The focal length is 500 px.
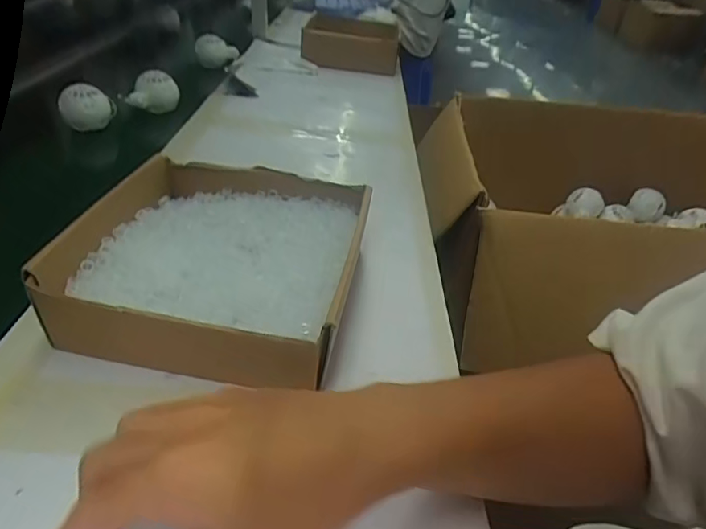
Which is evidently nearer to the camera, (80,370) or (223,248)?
(80,370)

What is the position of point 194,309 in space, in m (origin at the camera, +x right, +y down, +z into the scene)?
(-0.116, 0.033, 0.365)

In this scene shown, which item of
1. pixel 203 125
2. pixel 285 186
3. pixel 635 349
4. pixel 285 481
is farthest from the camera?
pixel 203 125

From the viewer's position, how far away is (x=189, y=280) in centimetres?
38.7

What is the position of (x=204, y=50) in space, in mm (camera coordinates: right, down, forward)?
(-282, -408, 948)

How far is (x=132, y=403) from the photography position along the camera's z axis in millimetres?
330

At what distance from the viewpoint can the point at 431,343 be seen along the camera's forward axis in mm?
425

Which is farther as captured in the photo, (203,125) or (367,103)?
(367,103)

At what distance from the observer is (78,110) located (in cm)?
66.4

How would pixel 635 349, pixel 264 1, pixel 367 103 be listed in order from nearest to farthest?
pixel 635 349 → pixel 367 103 → pixel 264 1

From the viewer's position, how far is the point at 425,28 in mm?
2299

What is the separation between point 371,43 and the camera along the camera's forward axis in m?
1.00

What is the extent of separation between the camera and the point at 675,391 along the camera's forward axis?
0.27m

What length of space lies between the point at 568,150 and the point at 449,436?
99.5cm

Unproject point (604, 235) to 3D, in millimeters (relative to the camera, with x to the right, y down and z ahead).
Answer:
(273, -31, 541)

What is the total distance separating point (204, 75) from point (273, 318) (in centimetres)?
78.9

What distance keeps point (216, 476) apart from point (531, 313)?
0.46m

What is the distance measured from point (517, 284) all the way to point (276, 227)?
294 mm

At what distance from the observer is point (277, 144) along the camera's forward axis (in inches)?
27.71

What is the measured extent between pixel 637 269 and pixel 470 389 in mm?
361

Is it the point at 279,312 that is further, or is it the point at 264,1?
the point at 264,1

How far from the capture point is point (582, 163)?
1.15 meters

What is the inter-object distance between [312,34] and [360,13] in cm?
71.0
